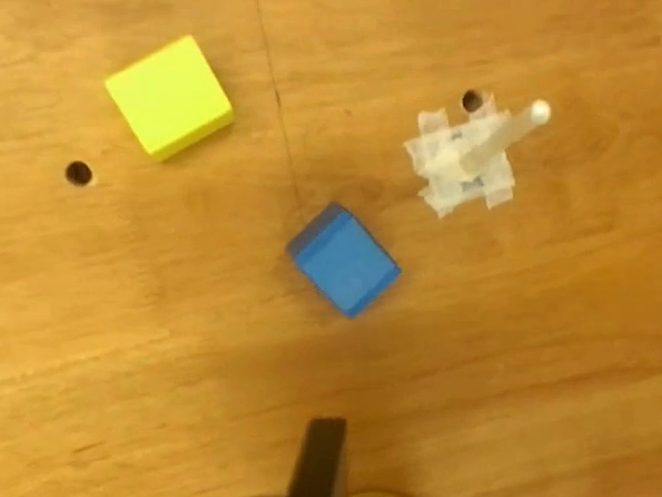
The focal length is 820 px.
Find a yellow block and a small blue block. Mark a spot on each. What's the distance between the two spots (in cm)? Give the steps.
Yellow block: at (166, 93), depth ≈ 28.2 cm
Small blue block: at (334, 251), depth ≈ 31.4 cm
Offset in the image plane ≈ 7.5 cm
Depth offset = 31.4 − 28.2 = 3.2 cm
Straight-line distance = √(offset in the image plane² + depth offset²) = √(7.5² + 3.2²) = 8.2 cm
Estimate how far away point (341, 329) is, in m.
0.355
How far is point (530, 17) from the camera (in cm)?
33.7
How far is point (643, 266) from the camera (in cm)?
38.4
